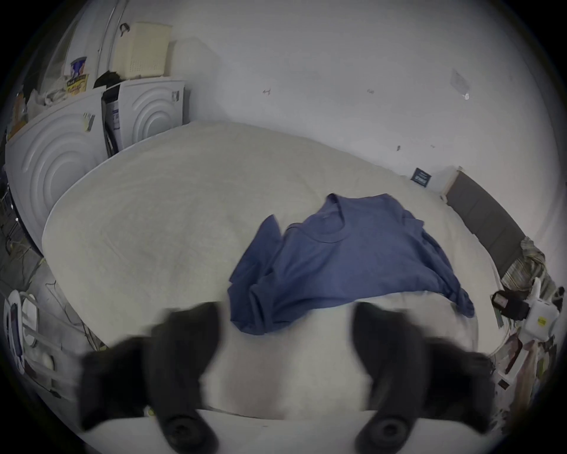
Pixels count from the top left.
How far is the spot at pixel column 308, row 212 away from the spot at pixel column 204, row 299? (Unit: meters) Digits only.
0.273

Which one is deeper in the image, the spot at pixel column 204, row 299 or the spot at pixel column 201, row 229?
spot at pixel column 201, row 229

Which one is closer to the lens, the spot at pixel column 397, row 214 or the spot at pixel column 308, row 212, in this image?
spot at pixel column 308, row 212

